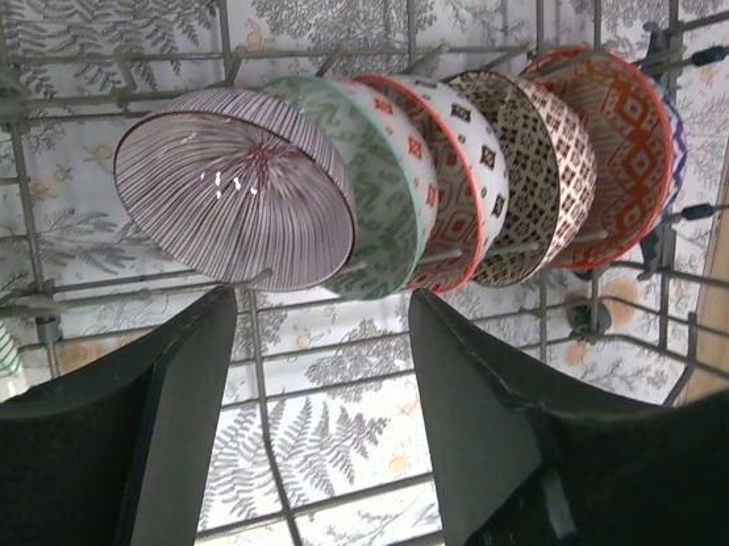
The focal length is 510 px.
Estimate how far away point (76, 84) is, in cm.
28.7
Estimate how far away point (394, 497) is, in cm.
37.6
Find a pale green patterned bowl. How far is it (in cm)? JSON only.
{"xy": [384, 151], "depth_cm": 20.8}
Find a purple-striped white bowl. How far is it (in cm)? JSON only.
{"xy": [232, 180], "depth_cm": 27.0}
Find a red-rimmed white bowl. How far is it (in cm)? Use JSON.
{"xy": [471, 171], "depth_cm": 20.8}
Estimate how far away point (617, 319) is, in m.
0.416
